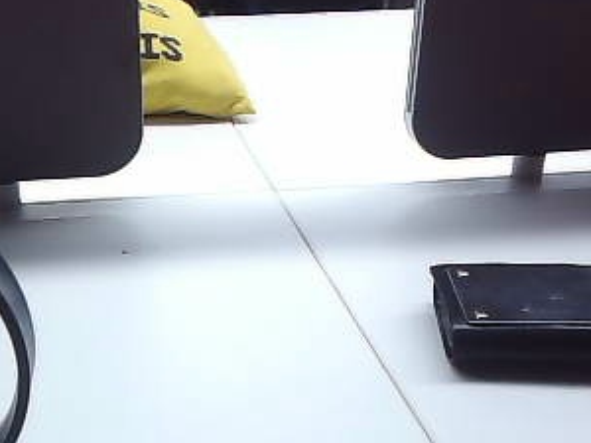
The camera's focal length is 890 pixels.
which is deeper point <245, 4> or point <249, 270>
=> point <245, 4>
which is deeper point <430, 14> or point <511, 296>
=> point <430, 14>
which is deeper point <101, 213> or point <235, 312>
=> point <101, 213>
